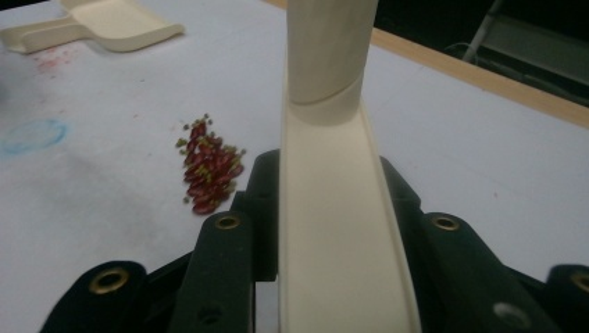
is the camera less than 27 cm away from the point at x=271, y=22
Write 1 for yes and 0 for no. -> 0
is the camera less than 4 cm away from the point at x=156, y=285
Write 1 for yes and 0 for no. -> 0
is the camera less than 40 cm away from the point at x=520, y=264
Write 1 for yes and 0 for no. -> 1
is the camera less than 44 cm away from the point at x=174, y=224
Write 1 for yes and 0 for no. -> 1
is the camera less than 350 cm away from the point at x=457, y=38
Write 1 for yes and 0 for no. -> 1
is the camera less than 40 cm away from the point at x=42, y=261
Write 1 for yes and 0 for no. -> 1
